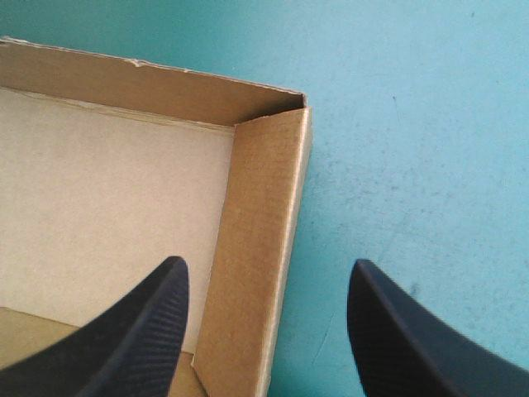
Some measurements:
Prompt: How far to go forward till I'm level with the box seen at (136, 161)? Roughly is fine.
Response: 8 in

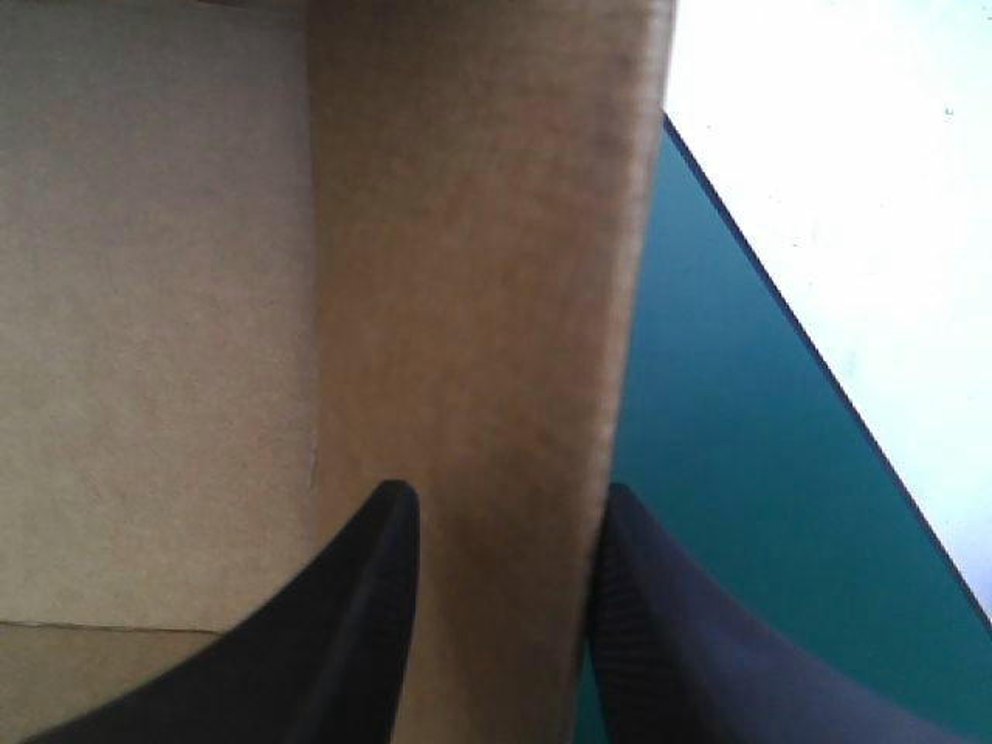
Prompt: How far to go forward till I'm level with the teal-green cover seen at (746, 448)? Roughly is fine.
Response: 4 in

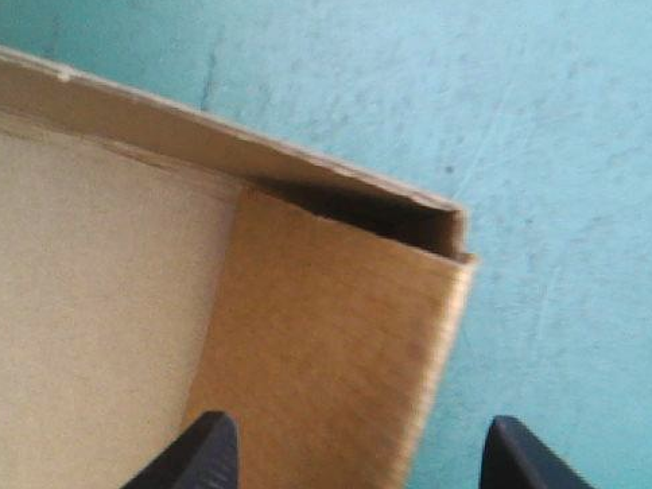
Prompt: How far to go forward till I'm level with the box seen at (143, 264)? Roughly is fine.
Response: 4 in

